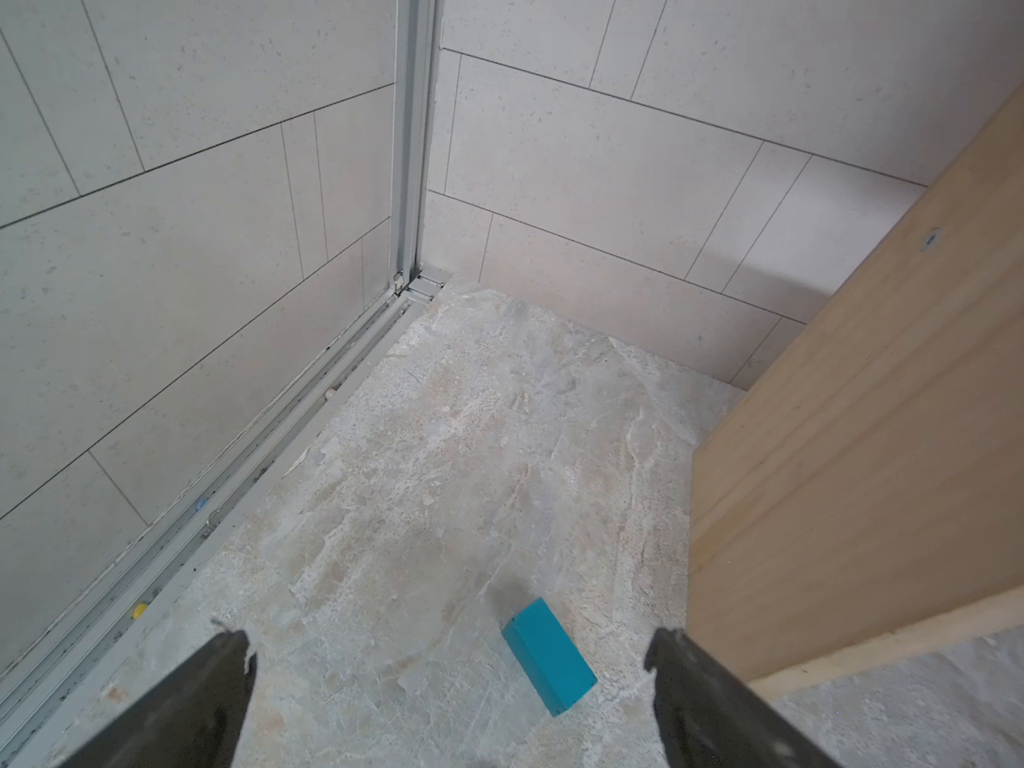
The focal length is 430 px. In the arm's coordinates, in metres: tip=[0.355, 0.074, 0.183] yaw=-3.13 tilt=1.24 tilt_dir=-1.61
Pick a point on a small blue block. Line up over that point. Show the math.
Small blue block: pixel (560, 676)
Where the gripper would land: (403, 760)
Gap right in the image ~ 0.080 m
Gap up in the image ~ 0.031 m
Image right, in the arm's axes = (cos(yaw), sin(yaw)) = (cos(-3.13), sin(-3.13)) = (-1.000, -0.012)
Image up, in the arm's axes = (-sin(yaw), cos(yaw)) = (0.012, -1.000)
Move = gap right * image right + gap up * image up = 0.080 * (-1.000, -0.012) + 0.031 * (0.012, -1.000) = (-0.080, -0.032) m
Target = tip + move = (0.355, 0.074) + (-0.080, -0.032) = (0.275, 0.042) m
Length of the move = sqrt((-0.080)**2 + (-0.032)**2) = 0.086 m
Lined up to begin with (within 0.02 m)? 0.086 >= 0.02, so no
